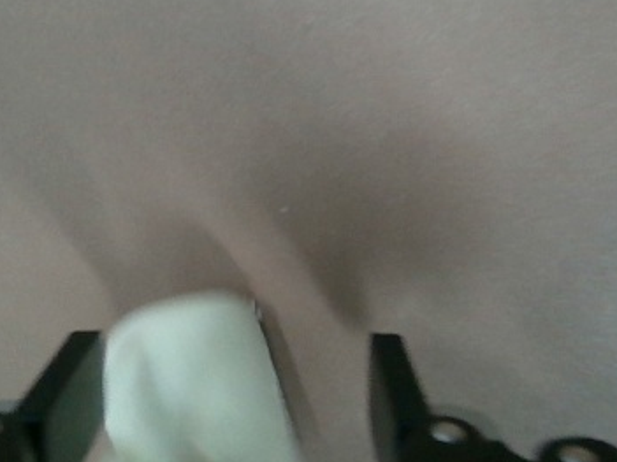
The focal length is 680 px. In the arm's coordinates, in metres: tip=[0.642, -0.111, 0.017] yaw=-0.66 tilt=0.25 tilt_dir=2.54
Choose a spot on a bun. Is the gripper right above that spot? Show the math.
Bun: pixel (203, 422)
Spot straight below the gripper: (233, 389)
Error right in the image ≈ -0.005 m
Error up in the image ≈ -0.004 m
Image right, in the arm's axes = (cos(yaw), sin(yaw)) = (cos(-0.66), sin(-0.66)) = (0.790, -0.613)
Image up, in the arm's axes = (-sin(yaw), cos(yaw)) = (0.613, 0.790)
Move = error right * image right + error up * image up = -0.005 * (0.790, -0.613) + (-0.004) * (0.613, 0.790) = (-0.006, 0.000) m
Goal = tip + move = (0.642, -0.111) + (-0.006, 0.000) = (0.636, -0.111) m
Distance to move = sqrt((-0.006)^2 + 0.000^2) = 0.006 m
Lined up (within 0.02 m)? 0.006 < 0.02, so yes
